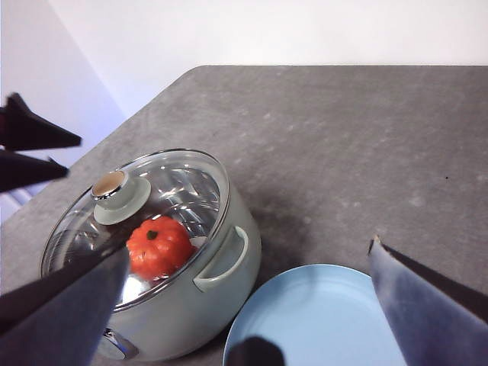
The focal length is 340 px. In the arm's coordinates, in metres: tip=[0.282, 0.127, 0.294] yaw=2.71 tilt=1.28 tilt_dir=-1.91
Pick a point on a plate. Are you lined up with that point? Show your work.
Plate: pixel (320, 321)
Going straight down, the gripper lands: below the picture
Error right in the picture: about 0.010 m
Error up in the picture: about 0.117 m
Picture right, in the arm's axes = (cos(yaw), sin(yaw)) = (cos(2.71), sin(2.71)) = (-0.908, 0.418)
Picture up, in the arm's axes = (-sin(yaw), cos(yaw)) = (-0.418, -0.908)
Move = error right * picture right + error up * picture up = 0.010 * (-0.908, 0.418) + 0.117 * (-0.418, -0.908) = (-0.058, -0.102) m
New position = tip + move = (0.282, 0.127) + (-0.058, -0.102) = (0.224, 0.025) m
Length of the move = sqrt((-0.058)^2 + (-0.102)^2) = 0.117 m
Lined up (within 0.02 m)? 0.117 >= 0.02, so no
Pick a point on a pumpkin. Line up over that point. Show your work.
Pumpkin: pixel (158, 247)
Going straight down, the gripper lands: below the picture
Error right in the picture: about -0.164 m
Error up in the picture: about 0.186 m
Picture right, in the arm's axes = (cos(yaw), sin(yaw)) = (cos(2.71), sin(2.71)) = (-0.908, 0.418)
Picture up, in the arm's axes = (-sin(yaw), cos(yaw)) = (-0.418, -0.908)
Move = error right * picture right + error up * picture up = -0.164 * (-0.908, 0.418) + 0.186 * (-0.418, -0.908) = (0.071, -0.237) m
New position = tip + move = (0.282, 0.127) + (0.071, -0.237) = (0.353, -0.110) m
Length of the move = sqrt(0.071^2 + (-0.237)^2) = 0.247 m
Already lined up (within 0.02 m)? 0.247 >= 0.02, so no
